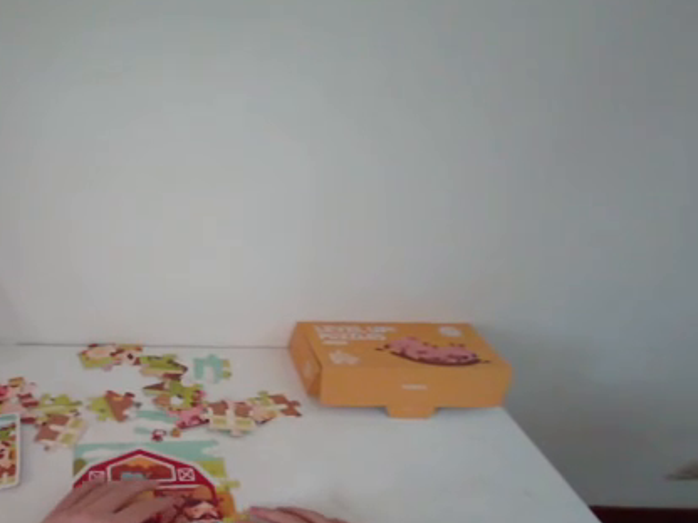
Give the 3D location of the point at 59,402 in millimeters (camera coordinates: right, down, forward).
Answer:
(-314, 203, 520)

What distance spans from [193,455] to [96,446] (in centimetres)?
10.5

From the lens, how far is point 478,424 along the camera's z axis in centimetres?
68.0

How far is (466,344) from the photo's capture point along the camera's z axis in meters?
0.756

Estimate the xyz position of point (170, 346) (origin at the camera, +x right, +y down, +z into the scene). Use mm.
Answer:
(-225, 144, 690)

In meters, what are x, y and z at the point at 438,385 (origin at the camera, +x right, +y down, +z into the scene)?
(0.107, 0.195, 0.688)

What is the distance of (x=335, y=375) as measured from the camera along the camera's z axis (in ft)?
2.098

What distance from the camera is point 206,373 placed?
2.102ft

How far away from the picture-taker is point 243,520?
43.3cm

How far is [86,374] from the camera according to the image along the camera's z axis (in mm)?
579

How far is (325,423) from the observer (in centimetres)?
60.7

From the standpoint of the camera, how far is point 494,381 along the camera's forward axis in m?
0.728

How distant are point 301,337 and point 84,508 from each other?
0.409m

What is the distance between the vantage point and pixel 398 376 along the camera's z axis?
0.670 meters
